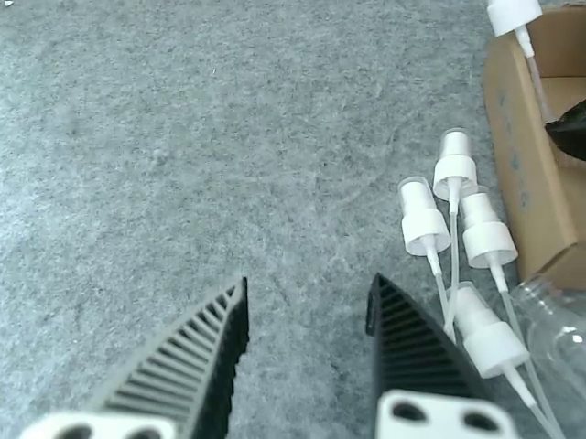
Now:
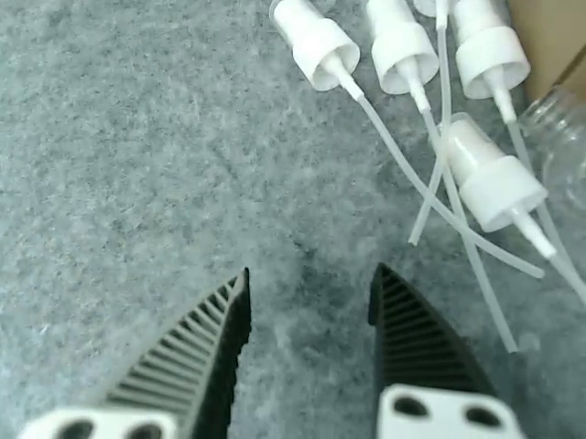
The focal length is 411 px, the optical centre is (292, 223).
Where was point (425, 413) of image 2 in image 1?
on the gripper
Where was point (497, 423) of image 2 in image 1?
on the gripper
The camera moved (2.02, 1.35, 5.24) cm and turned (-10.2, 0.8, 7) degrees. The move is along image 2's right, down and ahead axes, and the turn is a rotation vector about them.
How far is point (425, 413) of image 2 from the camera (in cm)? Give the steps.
In image 1: it moves with the camera, so can't triangulate
Depth ~ 7.5 cm
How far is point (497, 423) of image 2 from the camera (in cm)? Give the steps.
In image 1: it moves with the camera, so can't triangulate
Depth ~ 7.4 cm
